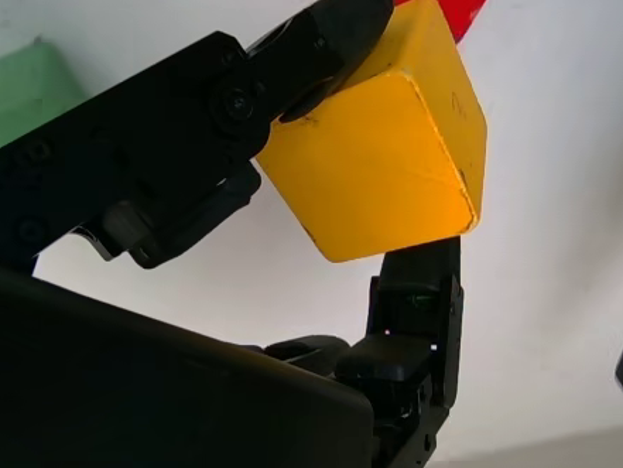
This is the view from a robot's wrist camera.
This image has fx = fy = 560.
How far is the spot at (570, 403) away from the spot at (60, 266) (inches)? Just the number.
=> 23.5
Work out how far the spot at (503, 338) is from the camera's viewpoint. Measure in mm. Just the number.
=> 497
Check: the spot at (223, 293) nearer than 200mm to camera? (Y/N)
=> N
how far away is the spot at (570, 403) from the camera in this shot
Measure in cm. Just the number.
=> 65.3
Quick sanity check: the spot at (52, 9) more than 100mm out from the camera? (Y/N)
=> Y
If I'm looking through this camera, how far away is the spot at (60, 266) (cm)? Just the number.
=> 31.5
